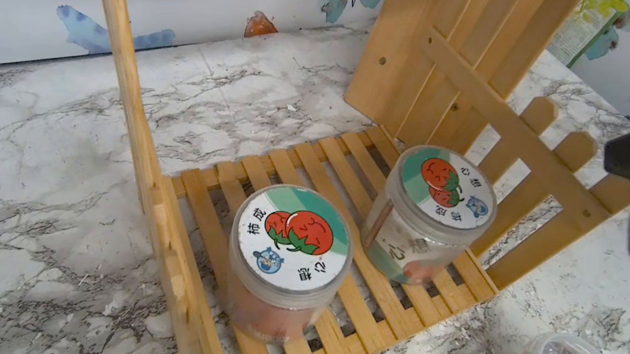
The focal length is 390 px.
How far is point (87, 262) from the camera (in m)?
0.336
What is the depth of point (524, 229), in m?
0.438
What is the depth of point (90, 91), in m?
0.447
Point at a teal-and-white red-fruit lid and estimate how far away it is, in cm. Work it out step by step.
Position in the image: (291, 230)
Edges: (271, 187), (314, 290)
Apparent size = √((314 - 271)² + (290 - 187)²) = 112 px
True size ≈ 7.4 cm
Distance = focal length × true size / apparent size = 390 × 7.4 / 112 = 25.8 cm
